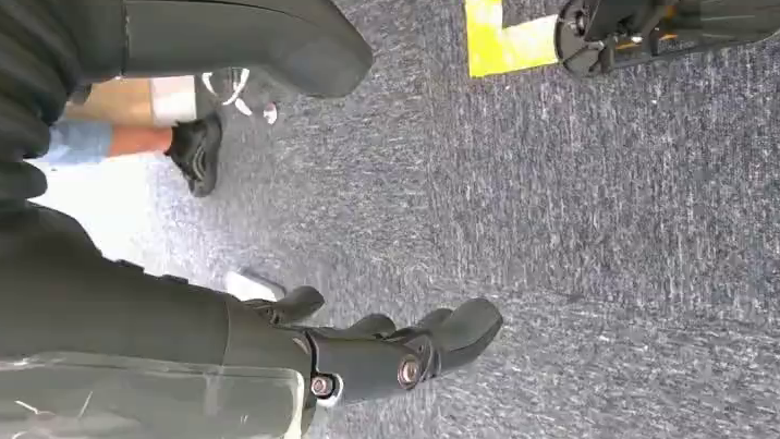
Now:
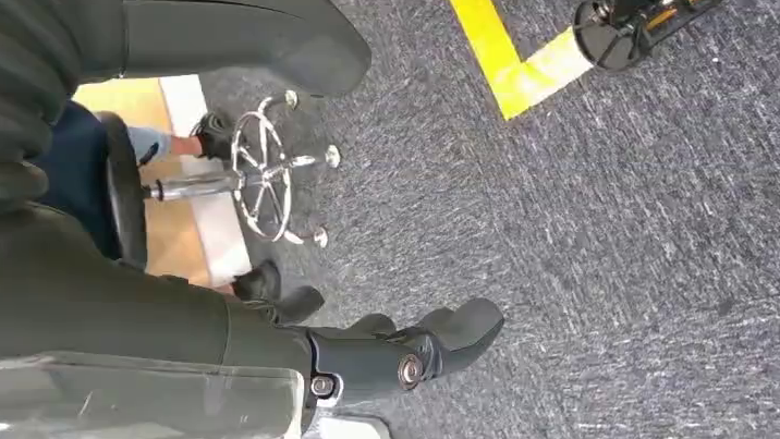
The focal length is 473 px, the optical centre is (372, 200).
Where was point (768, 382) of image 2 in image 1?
[578, 358]
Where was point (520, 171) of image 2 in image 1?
[465, 128]
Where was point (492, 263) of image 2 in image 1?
[415, 196]
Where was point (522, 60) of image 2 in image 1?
[503, 26]
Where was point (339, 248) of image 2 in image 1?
[285, 130]
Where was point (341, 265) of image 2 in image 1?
[283, 146]
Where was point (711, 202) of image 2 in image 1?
[599, 216]
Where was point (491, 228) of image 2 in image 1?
[424, 167]
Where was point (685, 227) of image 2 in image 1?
[573, 228]
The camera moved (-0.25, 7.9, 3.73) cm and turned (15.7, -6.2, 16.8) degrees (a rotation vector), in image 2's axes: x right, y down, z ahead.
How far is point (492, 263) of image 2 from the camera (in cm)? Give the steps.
In image 1: (415, 196)
Lens distortion: small
Corrected for the turn = (415, 196) rotated by (-15.7, 6.2, -16.8) degrees = (486, 307)
Shift in y = 307 - 263 = 44 px
Pixels from centre = 307 - 200 = 107 px
Depth = (focal length · move down - pixels from centre · move ahead) / shift = (473 · 7.9 - 107 · 3.73) / 44 = (3736.7 - 399.11) / 44 = 3337.59 / 44 = 75.9 cm
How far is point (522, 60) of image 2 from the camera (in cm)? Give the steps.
In image 1: (503, 26)
Lens distortion: small
Corrected for the turn = (503, 26) rotated by (-15.7, 6.2, -16.8) degrees = (512, 122)
Shift in y = 122 - 60 = 62 px
Pixels from centre = 122 - 200 = -78 px
Depth = (focal length · move down - pixels from centre · move ahead) / shift = (473 · 7.9 - (-78) · 3.73) / 62 = (3736.7 - (-290.94)) / 62 = 4027.64 / 62 = 65.0 cm
